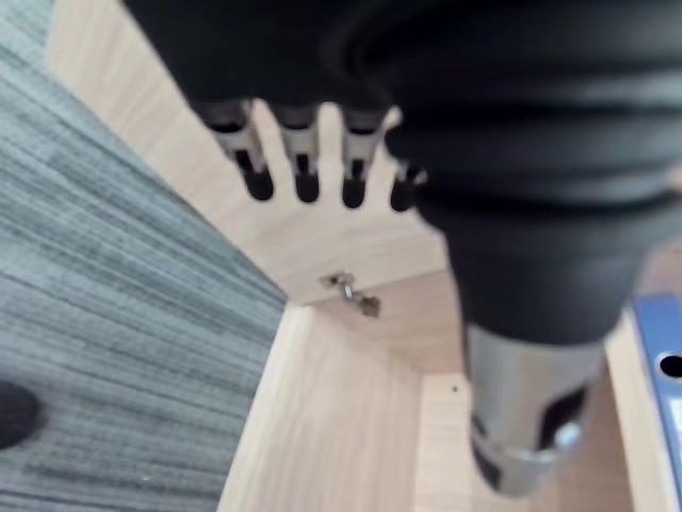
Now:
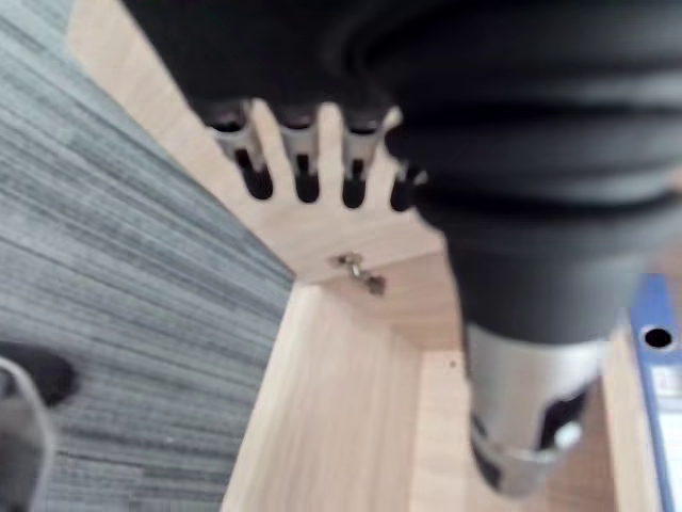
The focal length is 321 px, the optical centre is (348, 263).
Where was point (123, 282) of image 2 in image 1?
[100, 305]
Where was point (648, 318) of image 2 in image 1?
[663, 345]
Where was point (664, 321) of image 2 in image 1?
[678, 348]
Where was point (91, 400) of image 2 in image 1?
[60, 435]
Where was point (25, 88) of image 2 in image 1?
[5, 104]
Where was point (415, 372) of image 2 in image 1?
[414, 397]
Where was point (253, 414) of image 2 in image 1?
[239, 447]
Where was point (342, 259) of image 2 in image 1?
[334, 280]
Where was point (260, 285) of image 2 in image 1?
[250, 306]
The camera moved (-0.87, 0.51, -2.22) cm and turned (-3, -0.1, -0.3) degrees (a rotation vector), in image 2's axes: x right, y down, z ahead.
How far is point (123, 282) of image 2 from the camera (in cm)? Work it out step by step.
Match in image 1: (100, 305)
Lens distortion: small
With the camera's turn undone = (100, 305) rotated by (3, 0.1, 0.3) degrees = (102, 287)
Parallax in x = 102 - 123 = -21 px
Pixels from centre = 102 - 348 = -246 px
Depth = (focal length * move right - pixels from centre * move ahead) / parallax = (321 * (-0.87) - (-246) * (-2.22)) / (-21) = (-279.27 - 546.12) / (-21) = -825.39 / (-21) = 39.3 cm
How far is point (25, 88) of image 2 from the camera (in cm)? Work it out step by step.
Match in image 1: (5, 104)
Lens distortion: too large to triangulate
Estimated depth ≈ 35.8 cm
